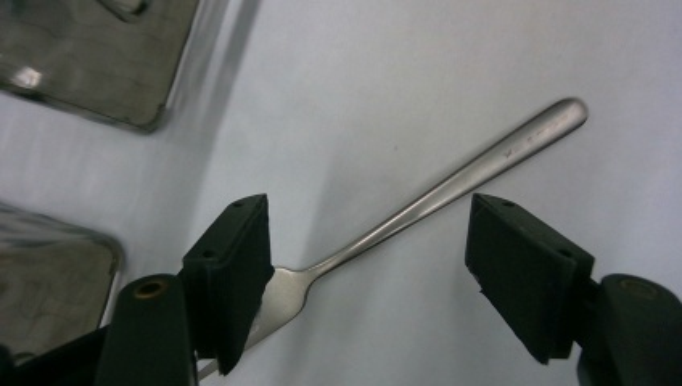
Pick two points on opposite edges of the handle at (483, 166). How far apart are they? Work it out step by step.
True size ≈ 12.9 cm
Edge pixels: (311, 275), (582, 105)
Size in pixels = √((582 − 311)² + (275 − 105)²) = 320 px
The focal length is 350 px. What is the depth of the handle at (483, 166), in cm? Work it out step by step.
Distance from the camera = focal length × true size ÷ size in pixels = 350 × 12.9 ÷ 320 = 14.1 cm
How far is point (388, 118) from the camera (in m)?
0.144
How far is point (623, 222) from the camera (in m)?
0.138
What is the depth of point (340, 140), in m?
0.144
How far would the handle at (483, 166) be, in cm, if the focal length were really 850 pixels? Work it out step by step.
Distance from the camera = focal length × true size ÷ size in pixels = 850 × 12.9 ÷ 320 = 34.3 cm
